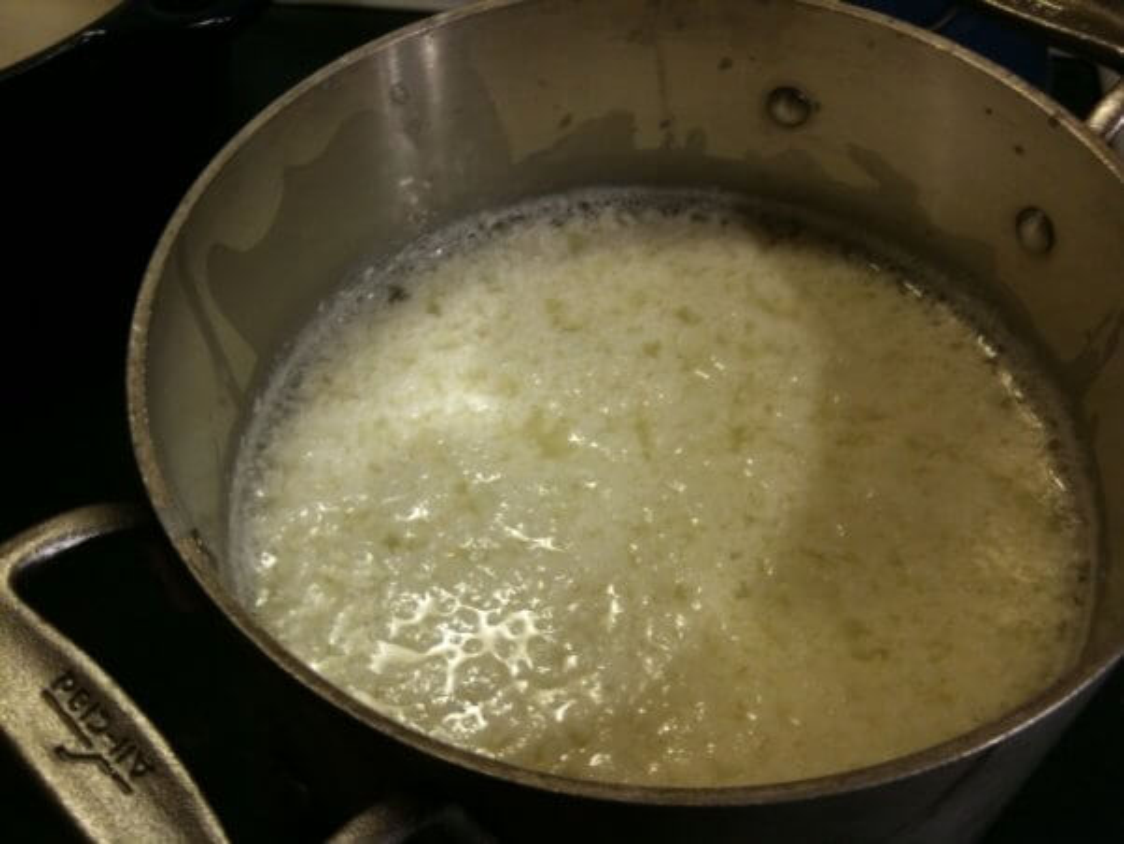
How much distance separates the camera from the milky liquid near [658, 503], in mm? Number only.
504
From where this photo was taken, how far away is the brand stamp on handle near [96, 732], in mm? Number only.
376
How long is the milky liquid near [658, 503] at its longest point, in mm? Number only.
221
